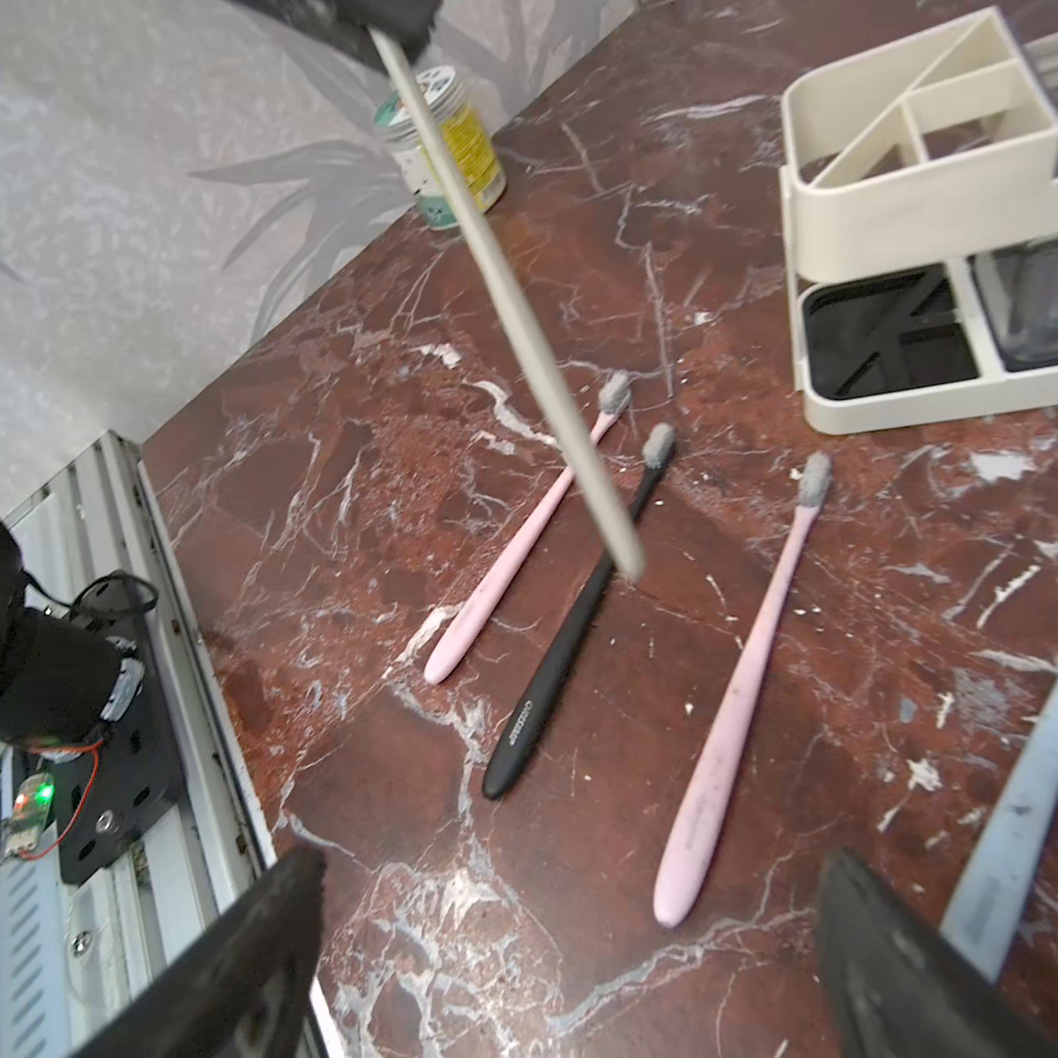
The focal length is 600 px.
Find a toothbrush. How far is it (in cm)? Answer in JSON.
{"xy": [693, 839], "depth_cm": 21.0}
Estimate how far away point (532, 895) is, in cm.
22.8
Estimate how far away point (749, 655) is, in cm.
23.7
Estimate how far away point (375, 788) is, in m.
0.276
